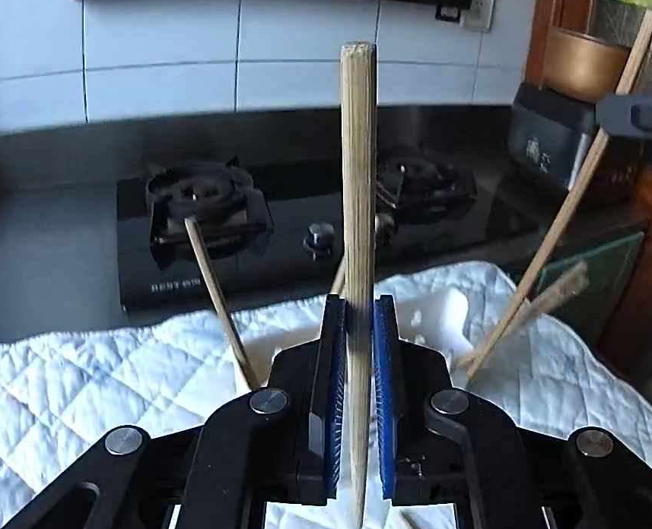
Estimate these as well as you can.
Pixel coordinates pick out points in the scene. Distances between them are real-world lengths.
### Can you measure pixel (456, 120) to pixel (573, 419)?
94.0 centimeters

### Which of these two is further from the camera: pixel (229, 294), pixel (573, 419)?
pixel (229, 294)

### Depth check: which is nearer the camera, pixel (456, 120) or pixel (590, 116)?
pixel (590, 116)

### If I'm looking through this camera, how far away is pixel (548, 163)?
91.9 centimeters

### Is the separation between pixel (435, 279) and the camera under 40 centimeters?
no

